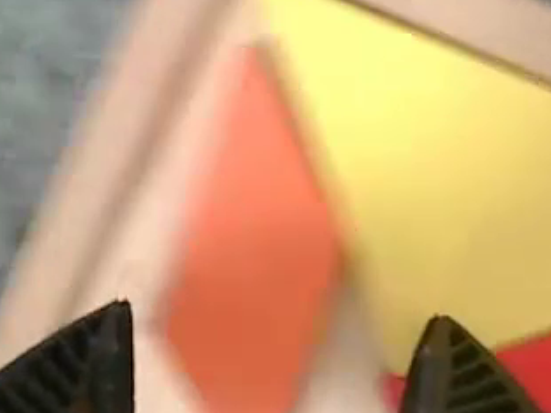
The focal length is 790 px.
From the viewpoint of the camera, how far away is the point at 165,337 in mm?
132

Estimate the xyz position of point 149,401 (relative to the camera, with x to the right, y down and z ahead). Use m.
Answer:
(-0.022, 0.034, 0.136)

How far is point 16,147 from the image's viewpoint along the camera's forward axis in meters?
0.133

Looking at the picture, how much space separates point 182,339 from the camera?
13.0cm

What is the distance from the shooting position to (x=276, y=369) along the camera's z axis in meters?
0.129

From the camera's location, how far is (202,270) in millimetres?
129

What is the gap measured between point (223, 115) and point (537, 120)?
4.8 cm

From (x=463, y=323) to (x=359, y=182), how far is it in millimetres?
27

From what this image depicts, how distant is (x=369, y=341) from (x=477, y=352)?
2.2cm

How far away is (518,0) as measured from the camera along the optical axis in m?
0.125

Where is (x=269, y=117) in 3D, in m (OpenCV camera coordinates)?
(-0.001, -0.014, 0.126)

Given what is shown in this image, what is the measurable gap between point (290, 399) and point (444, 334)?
28 mm

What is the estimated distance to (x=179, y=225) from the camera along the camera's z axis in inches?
5.15

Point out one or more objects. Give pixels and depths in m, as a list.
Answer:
- square wooden tray [131, 115]: 0.130 m

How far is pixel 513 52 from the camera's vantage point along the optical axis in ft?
0.409

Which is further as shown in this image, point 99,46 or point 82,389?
point 99,46

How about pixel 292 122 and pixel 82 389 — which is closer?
pixel 82 389
